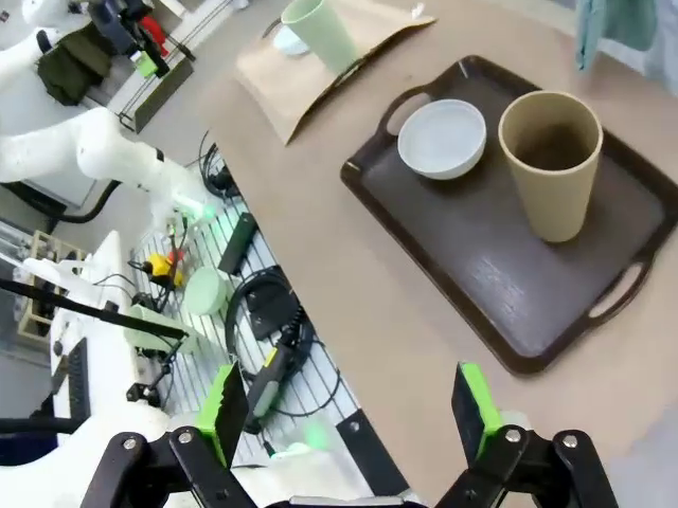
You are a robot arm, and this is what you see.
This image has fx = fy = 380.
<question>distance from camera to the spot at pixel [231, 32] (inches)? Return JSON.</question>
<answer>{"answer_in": 124.9}</answer>
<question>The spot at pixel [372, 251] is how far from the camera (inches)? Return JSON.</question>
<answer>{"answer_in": 19.9}</answer>
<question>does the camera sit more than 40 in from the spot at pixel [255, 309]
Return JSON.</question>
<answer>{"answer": false}</answer>
